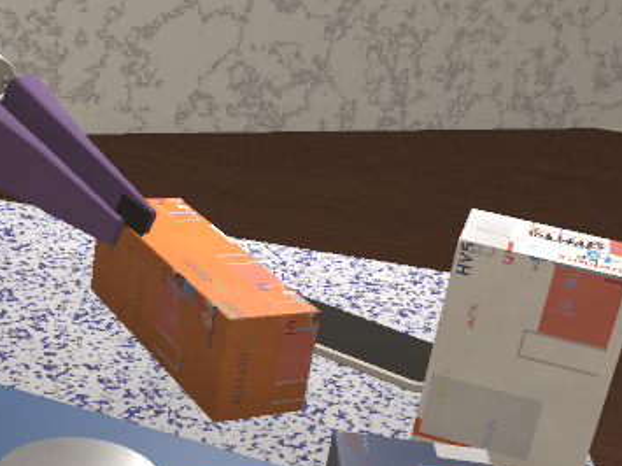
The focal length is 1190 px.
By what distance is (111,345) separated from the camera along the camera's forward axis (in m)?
0.809

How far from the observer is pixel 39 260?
927 millimetres

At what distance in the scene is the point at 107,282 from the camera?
862mm

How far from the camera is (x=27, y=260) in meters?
0.923

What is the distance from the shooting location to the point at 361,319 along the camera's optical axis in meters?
0.905

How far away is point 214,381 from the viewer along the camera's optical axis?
0.728m

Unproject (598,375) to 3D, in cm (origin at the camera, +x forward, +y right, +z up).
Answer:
(68.4, 16.1, -8.1)

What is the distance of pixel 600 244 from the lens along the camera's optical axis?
0.713 metres

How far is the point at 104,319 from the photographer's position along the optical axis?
0.846 meters

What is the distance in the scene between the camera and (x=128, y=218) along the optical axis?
0.649m
